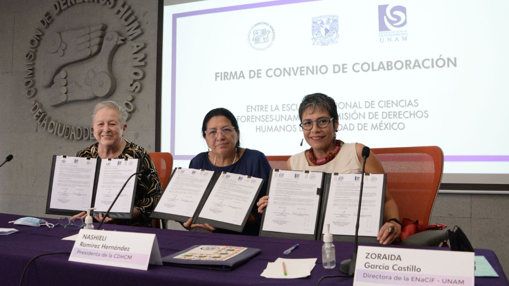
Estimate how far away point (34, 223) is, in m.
2.117
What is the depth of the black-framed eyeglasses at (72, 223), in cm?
207.8
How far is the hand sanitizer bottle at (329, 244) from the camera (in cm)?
130.1
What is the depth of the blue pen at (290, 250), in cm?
150.1
